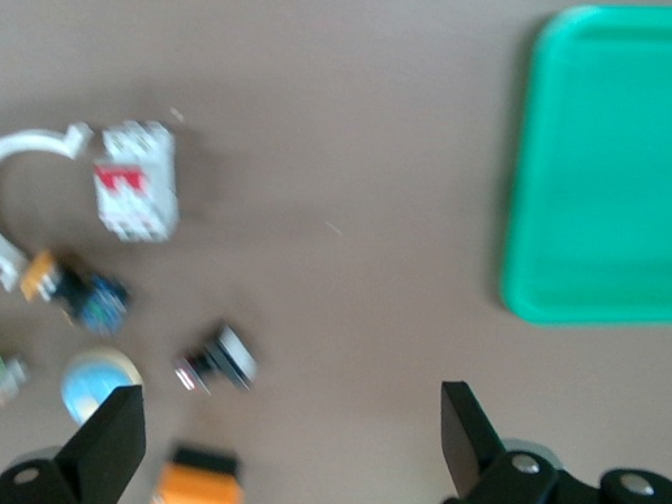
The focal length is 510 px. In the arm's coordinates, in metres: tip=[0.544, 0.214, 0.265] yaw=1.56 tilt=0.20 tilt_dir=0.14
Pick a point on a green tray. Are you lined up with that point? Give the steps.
Green tray: at (625, 225)
Going straight down, the gripper lands at: (299, 180)
Error right in the image ≈ 0.291 m
Error up in the image ≈ -0.049 m
Image right, in the arm's axes = (cos(yaw), sin(yaw)) = (cos(1.56), sin(1.56)) = (0.011, 1.000)
Image up, in the arm's axes = (-sin(yaw), cos(yaw)) = (-1.000, 0.011)
Move = error right · image right + error up · image up = 0.291 · (0.011, 1.000) + (-0.049) · (-1.000, 0.011) = (0.052, 0.290) m
Goal = tip + move = (0.544, 0.214) + (0.052, 0.290) = (0.596, 0.504) m
Length of the move = √(0.052² + 0.290²) = 0.295 m
Lined up (within 0.02 m)? 0.295 ≥ 0.02, so no
